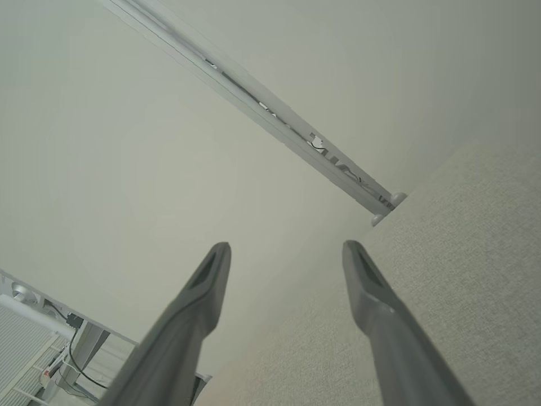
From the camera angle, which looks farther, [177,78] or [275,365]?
[177,78]

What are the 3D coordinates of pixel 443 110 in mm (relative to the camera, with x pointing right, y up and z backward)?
(377, 201, -592)

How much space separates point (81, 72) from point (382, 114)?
2.329 ft

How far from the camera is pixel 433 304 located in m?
0.225

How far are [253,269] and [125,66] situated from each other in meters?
0.613

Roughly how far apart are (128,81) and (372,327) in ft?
2.550

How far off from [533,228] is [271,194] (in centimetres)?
57.3

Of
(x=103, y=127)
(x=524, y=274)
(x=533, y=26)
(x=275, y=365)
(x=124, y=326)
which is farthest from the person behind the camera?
(x=124, y=326)

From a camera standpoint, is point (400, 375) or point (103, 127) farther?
point (103, 127)

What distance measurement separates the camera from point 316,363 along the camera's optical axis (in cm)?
30.9

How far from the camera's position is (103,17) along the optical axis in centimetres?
63.6

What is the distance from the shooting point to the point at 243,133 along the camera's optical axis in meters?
0.685

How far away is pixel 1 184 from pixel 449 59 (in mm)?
1245

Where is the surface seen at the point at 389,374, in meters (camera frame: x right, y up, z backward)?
(0.029, -0.041, -0.062)

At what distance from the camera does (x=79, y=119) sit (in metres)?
0.733

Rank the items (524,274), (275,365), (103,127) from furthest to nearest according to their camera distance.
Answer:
(103,127) → (275,365) → (524,274)

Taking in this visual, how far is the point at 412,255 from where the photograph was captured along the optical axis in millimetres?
293

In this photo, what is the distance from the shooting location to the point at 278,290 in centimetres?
85.4

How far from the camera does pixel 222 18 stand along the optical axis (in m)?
0.605

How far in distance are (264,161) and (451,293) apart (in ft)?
1.781

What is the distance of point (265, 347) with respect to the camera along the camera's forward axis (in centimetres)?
47.5

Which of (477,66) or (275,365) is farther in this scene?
(477,66)

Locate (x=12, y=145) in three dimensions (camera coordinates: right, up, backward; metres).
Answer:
(-0.724, 0.162, -0.794)
